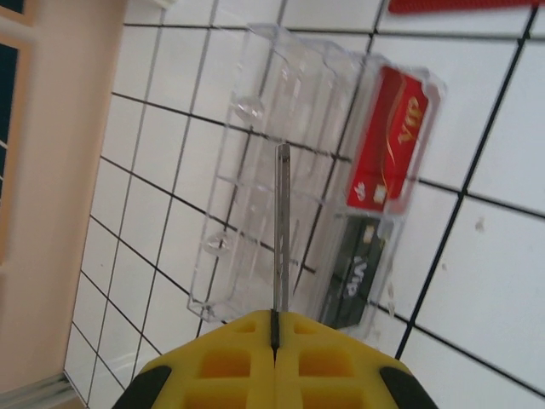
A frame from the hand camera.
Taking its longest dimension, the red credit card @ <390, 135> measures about 0.089 meters.
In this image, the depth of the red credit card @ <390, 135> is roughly 0.220 meters.
